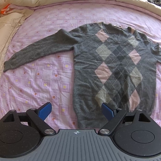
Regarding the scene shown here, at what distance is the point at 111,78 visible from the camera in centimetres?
34.5

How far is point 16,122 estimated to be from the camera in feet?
0.205

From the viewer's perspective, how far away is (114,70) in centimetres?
35.2

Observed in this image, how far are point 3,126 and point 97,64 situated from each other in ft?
1.160

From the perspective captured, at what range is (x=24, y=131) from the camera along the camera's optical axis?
2.12 inches

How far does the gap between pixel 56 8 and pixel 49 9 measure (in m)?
0.061

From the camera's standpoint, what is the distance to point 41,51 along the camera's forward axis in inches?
15.50

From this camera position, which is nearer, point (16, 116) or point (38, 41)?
point (16, 116)

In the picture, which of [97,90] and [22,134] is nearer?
[22,134]

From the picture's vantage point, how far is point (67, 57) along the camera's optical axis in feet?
1.267

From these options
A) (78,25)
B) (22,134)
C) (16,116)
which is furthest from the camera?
(78,25)

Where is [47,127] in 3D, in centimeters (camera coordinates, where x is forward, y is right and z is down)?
(6.5, -2.6, 3.7)

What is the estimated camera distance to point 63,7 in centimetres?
53.5

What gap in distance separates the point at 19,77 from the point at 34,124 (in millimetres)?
396

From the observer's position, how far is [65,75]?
1.190ft

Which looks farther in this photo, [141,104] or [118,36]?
[118,36]

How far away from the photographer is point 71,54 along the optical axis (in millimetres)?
389

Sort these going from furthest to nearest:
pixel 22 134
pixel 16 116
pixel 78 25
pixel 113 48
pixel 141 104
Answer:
pixel 78 25
pixel 113 48
pixel 141 104
pixel 16 116
pixel 22 134

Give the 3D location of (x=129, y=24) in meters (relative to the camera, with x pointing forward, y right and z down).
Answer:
(0.443, 0.304, -0.342)

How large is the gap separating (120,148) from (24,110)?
15.45 inches

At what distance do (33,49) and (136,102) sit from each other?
0.517m

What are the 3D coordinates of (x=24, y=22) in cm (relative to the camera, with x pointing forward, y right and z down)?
(51.7, -42.0, -44.1)

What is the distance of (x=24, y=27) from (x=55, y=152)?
28.18 inches
